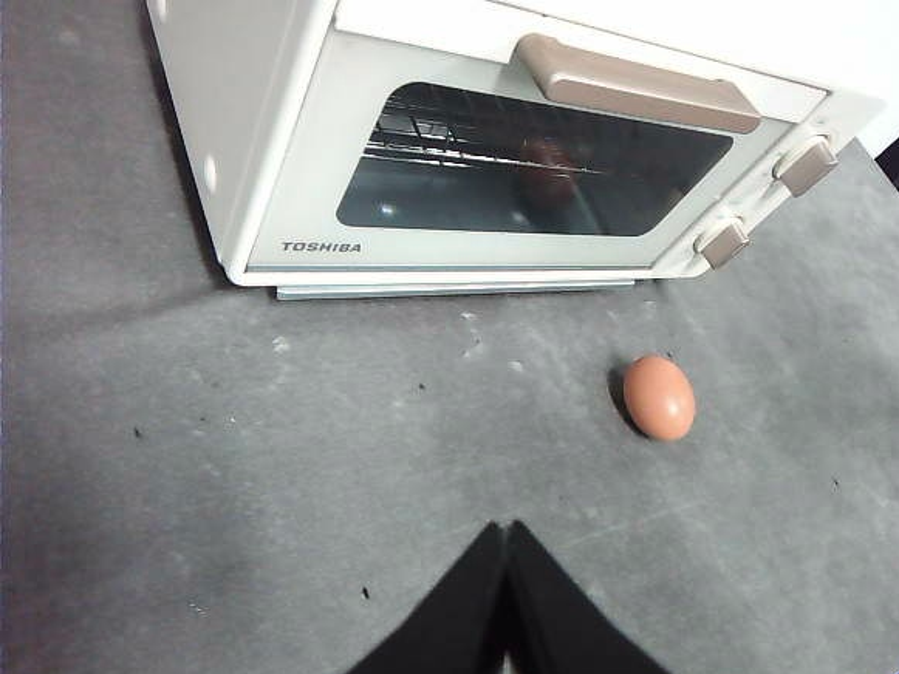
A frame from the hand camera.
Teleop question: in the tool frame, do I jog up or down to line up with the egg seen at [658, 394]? Down
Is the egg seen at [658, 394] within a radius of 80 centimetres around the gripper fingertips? Yes
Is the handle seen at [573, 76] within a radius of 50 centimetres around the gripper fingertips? Yes
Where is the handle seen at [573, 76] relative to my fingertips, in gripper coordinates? 2.4 centimetres right, 8.3 centimetres up and 18.7 centimetres forward
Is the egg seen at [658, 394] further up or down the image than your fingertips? Up
